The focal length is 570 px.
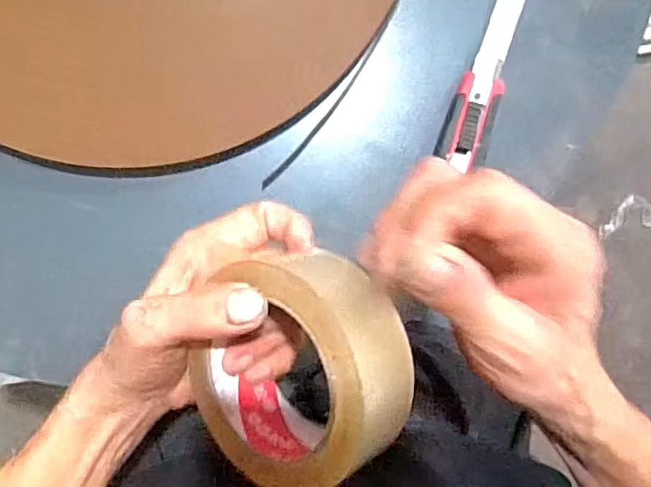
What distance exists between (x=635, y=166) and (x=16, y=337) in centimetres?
150.7

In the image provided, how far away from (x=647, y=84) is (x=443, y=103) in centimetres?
133.2

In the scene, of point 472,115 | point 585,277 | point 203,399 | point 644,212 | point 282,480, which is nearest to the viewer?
point 585,277

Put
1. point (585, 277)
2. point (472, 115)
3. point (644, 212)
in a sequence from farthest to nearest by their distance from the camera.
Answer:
point (644, 212), point (472, 115), point (585, 277)

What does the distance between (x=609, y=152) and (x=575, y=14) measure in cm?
121.8

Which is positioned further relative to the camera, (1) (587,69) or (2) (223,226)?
(1) (587,69)

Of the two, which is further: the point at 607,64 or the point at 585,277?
the point at 607,64

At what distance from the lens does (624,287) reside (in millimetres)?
1460

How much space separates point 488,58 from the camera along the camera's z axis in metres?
0.411

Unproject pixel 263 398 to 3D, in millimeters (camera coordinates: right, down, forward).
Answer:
(-33, 84, 302)

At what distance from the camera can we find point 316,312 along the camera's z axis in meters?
0.232

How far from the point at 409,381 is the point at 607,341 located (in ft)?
4.606

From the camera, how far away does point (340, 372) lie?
22.8cm

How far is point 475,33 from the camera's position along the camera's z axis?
41.3 cm

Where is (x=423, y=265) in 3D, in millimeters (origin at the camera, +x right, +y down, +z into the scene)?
(36, 9, 213)

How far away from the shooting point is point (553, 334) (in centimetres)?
23.0

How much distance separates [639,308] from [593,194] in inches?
12.17

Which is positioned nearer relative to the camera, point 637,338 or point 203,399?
point 203,399

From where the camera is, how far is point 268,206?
30.3 centimetres

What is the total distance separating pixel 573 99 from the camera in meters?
0.422

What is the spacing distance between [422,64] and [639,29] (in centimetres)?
15.4

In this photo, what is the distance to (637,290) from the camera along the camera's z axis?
144.7cm

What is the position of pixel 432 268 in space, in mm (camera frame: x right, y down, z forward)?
(39, 10, 212)
